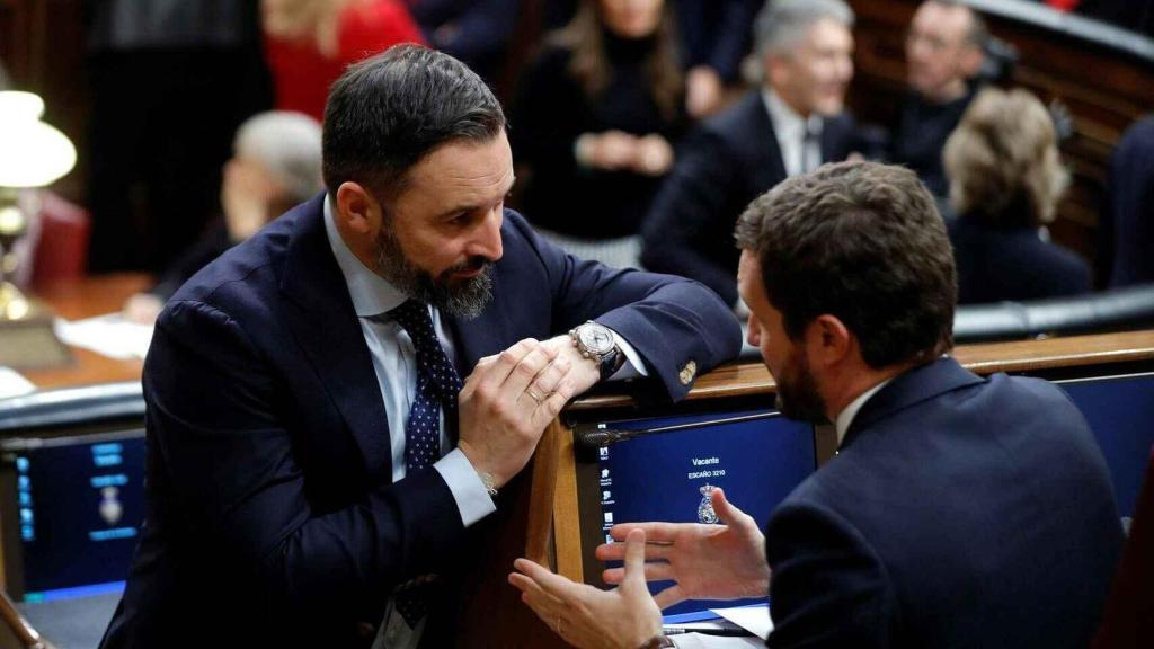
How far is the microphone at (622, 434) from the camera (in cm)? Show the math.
Edges: (575, 437), (779, 416)
Real span across the view: about 26.0 cm
Apparent span = sqrt((779 - 575)^2 + (437 - 416)^2) = 205 px
Focal length: about 3100 px
Distance = focal length * real span / apparent span = 3100 * 26.0 / 205 = 393.2 cm
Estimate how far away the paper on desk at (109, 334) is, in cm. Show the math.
Edges: (56, 319), (148, 348)
Real span across the view: about 25.7 cm
Apparent span = sqrt((148 - 56)^2 + (348 - 319)^2) = 96 px
Distance = focal length * real span / apparent span = 3100 * 25.7 / 96 = 829.9 cm
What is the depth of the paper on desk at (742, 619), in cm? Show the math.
Edges: (710, 609), (766, 638)
Real span across the view: about 8.1 cm
Apparent span = sqrt((766 - 710)^2 + (638 - 609)^2) = 63 px
Distance = focal length * real span / apparent span = 3100 * 8.1 / 63 = 398.6 cm
